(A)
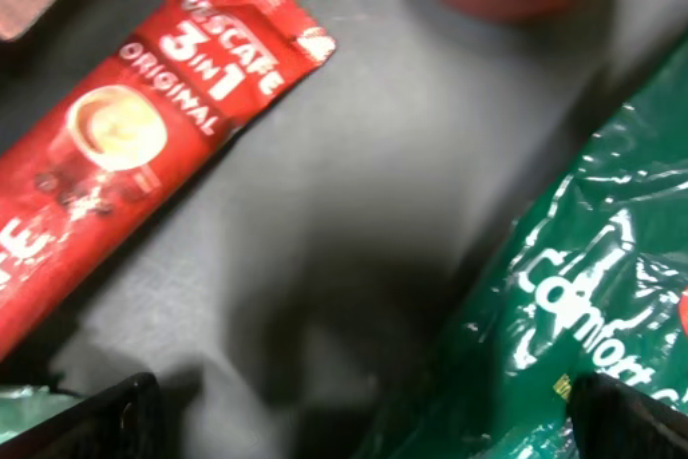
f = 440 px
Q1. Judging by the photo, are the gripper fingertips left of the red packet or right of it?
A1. right

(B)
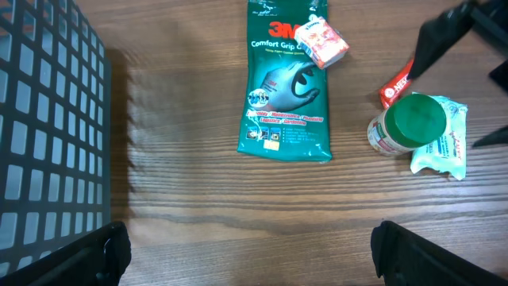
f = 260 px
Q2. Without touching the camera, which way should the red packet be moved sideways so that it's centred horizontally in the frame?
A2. left

